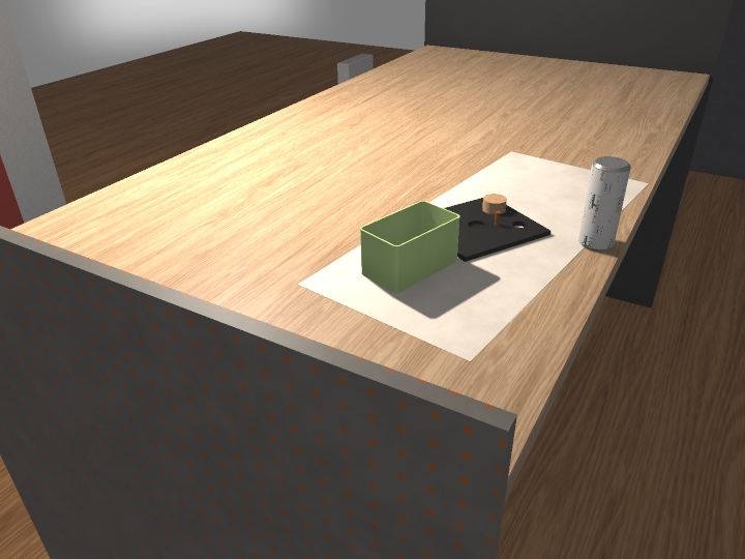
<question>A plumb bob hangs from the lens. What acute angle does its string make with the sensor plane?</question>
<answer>Roughly 32 deg</answer>
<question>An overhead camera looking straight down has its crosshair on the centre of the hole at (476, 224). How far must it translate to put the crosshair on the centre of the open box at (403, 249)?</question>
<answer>Roughly 16 centimeters</answer>
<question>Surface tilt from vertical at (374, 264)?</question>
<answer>Roughly 0 deg</answer>
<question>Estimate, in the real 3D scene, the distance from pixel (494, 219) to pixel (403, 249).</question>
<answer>Roughly 26 centimeters</answer>
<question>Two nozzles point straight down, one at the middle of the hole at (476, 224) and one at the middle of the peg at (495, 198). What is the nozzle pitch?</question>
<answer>Roughly 7 centimeters</answer>
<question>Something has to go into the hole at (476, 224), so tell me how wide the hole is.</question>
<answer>Roughly 3 centimeters</answer>
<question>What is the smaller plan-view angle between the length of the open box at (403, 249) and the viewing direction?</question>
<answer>Roughly 48 deg</answer>
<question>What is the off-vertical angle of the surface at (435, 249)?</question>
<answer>Roughly 0 deg</answer>
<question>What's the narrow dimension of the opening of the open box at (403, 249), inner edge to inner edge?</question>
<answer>Roughly 7 centimeters</answer>
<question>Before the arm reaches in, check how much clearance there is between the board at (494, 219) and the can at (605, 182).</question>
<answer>Roughly 4 centimeters</answer>
